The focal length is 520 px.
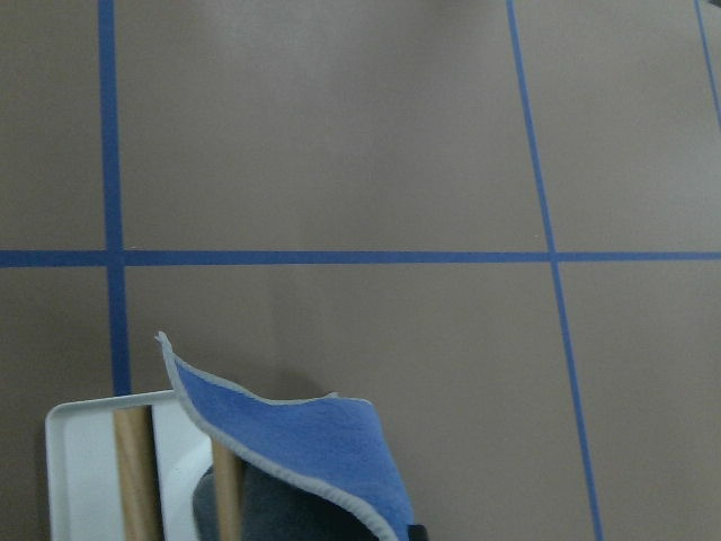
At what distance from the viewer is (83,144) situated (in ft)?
1.113

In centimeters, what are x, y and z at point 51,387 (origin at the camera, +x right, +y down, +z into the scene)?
(-18.2, 6.7, 30.7)

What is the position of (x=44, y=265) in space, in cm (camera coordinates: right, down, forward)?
(-19.2, -0.5, 31.7)

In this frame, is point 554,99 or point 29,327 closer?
point 29,327

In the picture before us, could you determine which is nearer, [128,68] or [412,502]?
[128,68]

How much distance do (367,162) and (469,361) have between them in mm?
192

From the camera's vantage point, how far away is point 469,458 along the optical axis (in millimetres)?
438

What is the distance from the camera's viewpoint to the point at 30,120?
0.327m

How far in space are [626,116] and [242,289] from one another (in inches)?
20.61

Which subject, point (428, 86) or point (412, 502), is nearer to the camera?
point (412, 502)

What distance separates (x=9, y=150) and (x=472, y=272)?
1.182 ft

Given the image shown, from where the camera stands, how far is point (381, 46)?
0.471 meters

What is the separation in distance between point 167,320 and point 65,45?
0.194 meters

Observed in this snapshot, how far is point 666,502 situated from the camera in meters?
0.545

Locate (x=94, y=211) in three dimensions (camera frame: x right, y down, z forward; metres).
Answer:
(-0.171, -0.040, 0.335)

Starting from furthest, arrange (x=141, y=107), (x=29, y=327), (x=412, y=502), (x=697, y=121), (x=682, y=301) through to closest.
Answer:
(x=697, y=121)
(x=682, y=301)
(x=412, y=502)
(x=141, y=107)
(x=29, y=327)

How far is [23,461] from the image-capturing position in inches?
11.59

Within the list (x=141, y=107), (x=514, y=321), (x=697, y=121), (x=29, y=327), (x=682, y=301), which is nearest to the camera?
(x=29, y=327)

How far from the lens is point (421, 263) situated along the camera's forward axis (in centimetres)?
45.1

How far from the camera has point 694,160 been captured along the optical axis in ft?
2.262

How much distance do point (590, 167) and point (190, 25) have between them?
1.423 feet

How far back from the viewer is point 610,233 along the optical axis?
1.898ft

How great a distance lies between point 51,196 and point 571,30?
0.574m
